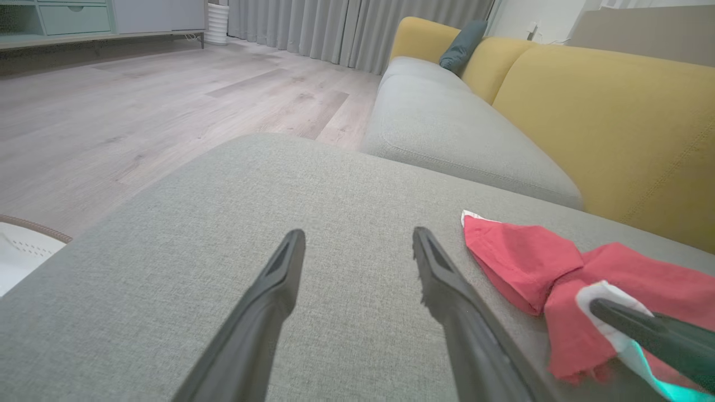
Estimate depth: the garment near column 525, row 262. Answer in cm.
24.3 cm
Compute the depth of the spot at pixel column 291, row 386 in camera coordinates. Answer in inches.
6.6 in
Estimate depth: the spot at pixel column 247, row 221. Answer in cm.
26.7 cm
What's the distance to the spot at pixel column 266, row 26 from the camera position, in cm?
335.7 cm
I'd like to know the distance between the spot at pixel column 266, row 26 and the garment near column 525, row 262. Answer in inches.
162.7 in
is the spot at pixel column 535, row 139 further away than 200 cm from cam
no
